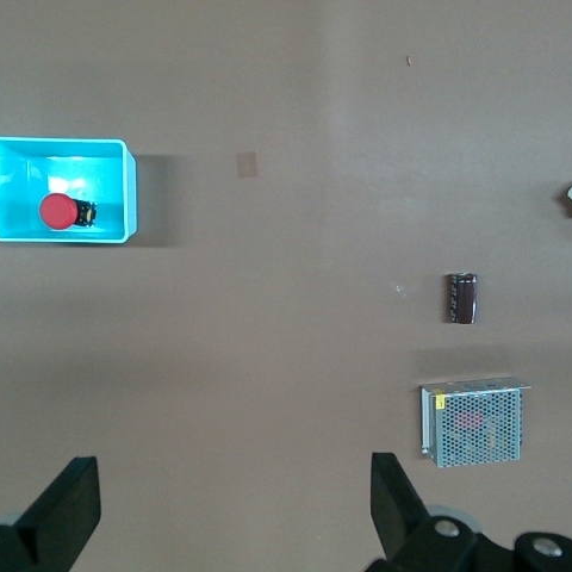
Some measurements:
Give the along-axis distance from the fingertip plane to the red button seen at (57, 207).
0.329 metres.
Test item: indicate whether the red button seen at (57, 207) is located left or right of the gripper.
Left.
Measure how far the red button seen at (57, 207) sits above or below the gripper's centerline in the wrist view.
Up 0.121 metres.
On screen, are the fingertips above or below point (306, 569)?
Above.
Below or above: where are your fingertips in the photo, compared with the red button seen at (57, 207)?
Below.
